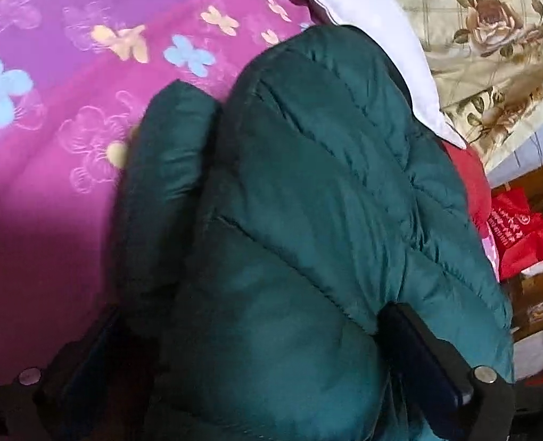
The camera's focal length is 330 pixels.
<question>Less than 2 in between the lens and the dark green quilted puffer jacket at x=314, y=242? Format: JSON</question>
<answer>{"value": false}</answer>
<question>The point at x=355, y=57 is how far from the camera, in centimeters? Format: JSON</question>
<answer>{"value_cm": 12.5}</answer>
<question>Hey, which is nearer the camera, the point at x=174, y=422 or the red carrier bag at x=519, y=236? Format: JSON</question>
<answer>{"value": "point at x=174, y=422"}</answer>
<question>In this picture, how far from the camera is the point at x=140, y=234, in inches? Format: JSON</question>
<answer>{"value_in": 3.9}</answer>
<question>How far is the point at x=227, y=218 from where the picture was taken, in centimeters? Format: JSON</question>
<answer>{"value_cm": 8.6}</answer>
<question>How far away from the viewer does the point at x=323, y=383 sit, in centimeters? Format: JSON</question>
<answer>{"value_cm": 7.4}</answer>
